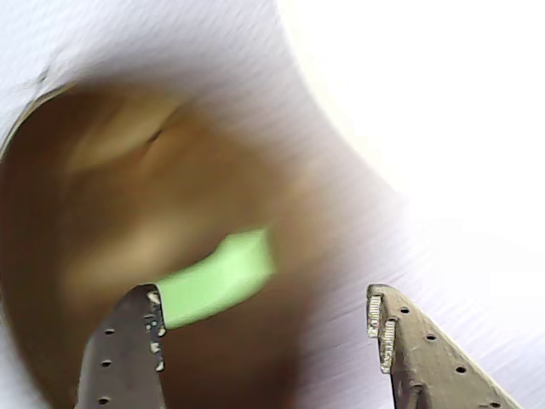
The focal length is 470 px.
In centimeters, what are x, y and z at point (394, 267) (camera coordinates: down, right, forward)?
(3.3, 4.4, 22.7)

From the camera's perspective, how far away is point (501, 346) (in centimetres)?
22.3

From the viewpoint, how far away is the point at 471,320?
0.225 m

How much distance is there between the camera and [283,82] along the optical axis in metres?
0.228

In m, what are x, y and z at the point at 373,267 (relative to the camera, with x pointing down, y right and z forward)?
(0.032, 0.033, 0.227)

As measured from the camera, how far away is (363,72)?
0.721 ft

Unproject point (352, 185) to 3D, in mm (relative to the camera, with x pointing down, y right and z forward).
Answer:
(-8, 22, 228)

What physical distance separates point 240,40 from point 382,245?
127mm

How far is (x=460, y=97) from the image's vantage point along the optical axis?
0.700 ft

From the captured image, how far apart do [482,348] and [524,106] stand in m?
0.129

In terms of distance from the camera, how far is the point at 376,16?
21.4 centimetres

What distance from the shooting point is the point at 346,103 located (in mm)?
224

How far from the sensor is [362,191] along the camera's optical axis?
0.227m

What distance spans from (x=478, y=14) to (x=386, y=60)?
0.183ft

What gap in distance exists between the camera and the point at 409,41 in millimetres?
213

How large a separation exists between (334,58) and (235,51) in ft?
0.167

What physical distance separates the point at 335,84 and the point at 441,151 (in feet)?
0.201

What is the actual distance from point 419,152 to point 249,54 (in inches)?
3.87
